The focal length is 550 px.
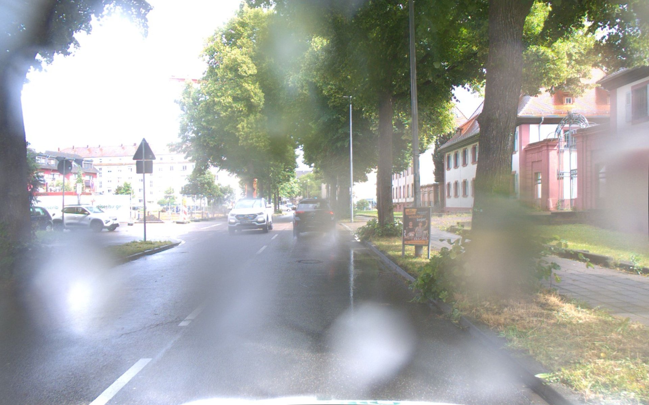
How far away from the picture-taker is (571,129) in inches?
1311

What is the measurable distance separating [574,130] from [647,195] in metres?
11.7

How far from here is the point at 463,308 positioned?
7123 mm

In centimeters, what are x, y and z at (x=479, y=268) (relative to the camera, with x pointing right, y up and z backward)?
(212, -93, -771)

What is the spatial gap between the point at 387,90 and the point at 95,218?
19.2m

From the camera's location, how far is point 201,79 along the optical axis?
4826cm

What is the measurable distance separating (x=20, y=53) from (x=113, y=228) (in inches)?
907

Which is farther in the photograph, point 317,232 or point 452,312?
point 317,232

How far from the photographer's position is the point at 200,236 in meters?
25.3

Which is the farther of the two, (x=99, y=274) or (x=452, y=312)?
(x=99, y=274)

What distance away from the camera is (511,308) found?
21.8ft

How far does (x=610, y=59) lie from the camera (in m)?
10.8

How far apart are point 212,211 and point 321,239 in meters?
29.6

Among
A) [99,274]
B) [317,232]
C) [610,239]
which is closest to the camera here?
[99,274]

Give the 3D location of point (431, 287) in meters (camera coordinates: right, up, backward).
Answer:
(1.51, -1.25, -8.13)

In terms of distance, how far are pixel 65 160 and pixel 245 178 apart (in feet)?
85.5

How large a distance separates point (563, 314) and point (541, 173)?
1284 inches

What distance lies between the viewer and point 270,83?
44.9 m

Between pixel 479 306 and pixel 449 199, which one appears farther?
pixel 449 199

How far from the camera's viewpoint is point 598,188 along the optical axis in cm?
2981

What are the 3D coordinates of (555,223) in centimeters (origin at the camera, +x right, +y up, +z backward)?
(1109, -114, -2674)

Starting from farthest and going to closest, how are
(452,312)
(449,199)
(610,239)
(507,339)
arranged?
(449,199) → (610,239) → (452,312) → (507,339)

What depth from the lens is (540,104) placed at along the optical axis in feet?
130
